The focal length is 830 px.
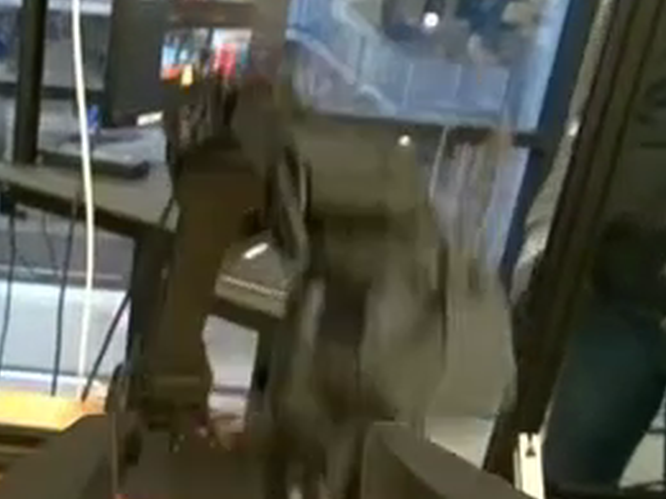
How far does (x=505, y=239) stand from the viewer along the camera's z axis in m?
3.292

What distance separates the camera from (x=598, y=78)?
737 millimetres

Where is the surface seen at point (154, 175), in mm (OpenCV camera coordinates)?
(-313, -131, 1435)

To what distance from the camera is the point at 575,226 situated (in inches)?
29.33

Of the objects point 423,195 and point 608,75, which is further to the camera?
point 608,75

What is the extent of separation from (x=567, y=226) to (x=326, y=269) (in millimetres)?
468

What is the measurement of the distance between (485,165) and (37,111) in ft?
6.567

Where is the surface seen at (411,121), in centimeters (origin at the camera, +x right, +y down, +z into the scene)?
(25.4, -44.7, 307.9)

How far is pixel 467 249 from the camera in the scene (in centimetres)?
30.8

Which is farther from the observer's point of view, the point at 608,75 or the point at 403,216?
the point at 608,75

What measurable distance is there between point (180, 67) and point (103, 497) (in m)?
1.341

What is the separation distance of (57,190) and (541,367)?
35.49 inches

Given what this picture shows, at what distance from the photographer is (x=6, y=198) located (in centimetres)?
143.2

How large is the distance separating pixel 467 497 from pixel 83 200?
4.256 feet

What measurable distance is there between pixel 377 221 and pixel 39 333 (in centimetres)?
259.4

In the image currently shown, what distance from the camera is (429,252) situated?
0.299 metres

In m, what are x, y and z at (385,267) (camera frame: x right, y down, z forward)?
(0.016, 0.006, 0.296)

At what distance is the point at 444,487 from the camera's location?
0.087m

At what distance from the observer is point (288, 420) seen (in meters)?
0.317

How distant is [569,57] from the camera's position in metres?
3.006
